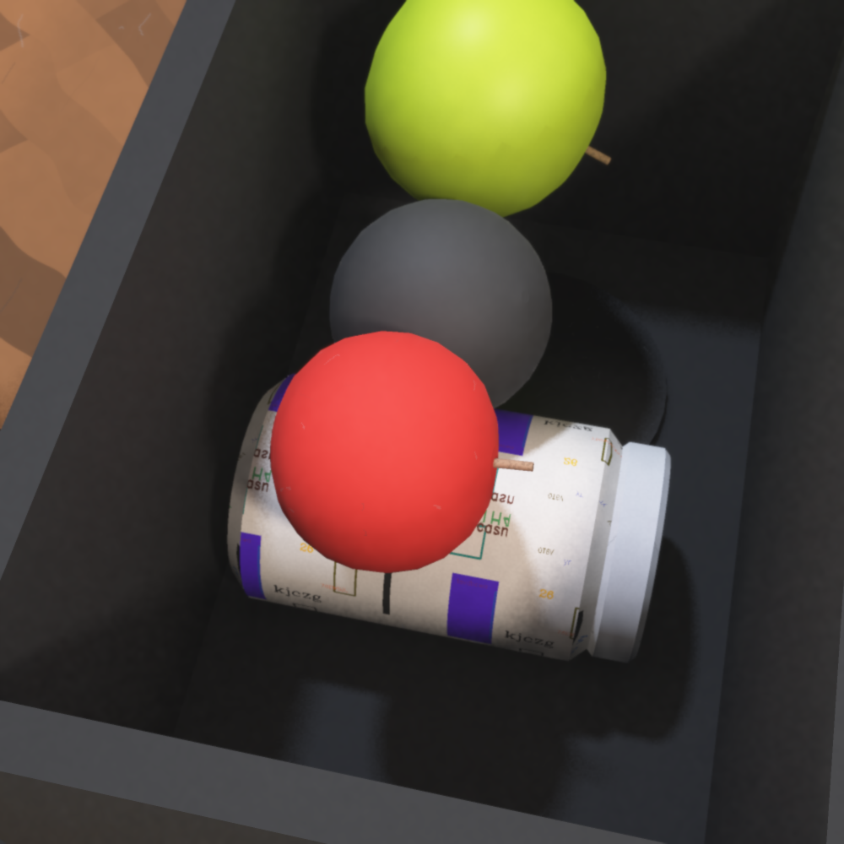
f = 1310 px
The point at (305,286) lies at roughly 50.3 cm from the camera.
From the camera, the point at (321,254) is more distant than the point at (252,780) by 26.4 cm.
The ball near (449,289) sits 36.1 cm from the camera.
Weighing the point at (147,150) against the point at (310,555) for camera distance, the nearer is the point at (147,150).
The distance from the camera to the point at (509,316) comes out to 36.7 cm.
Seen from the camera, the point at (503,136) lies at a depth of 37.6 cm.
